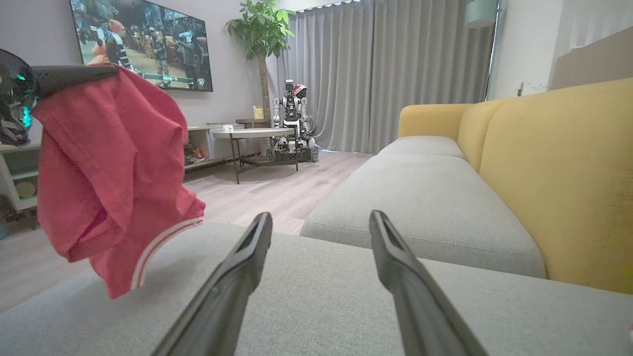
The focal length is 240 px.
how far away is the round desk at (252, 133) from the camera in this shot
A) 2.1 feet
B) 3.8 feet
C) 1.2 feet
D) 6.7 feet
D

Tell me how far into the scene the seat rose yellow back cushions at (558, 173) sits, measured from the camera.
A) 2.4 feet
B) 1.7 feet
B

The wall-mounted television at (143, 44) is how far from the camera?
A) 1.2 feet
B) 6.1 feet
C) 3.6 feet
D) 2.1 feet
B

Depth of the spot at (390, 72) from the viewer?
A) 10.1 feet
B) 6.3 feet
A

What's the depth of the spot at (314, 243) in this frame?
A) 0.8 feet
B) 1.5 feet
B

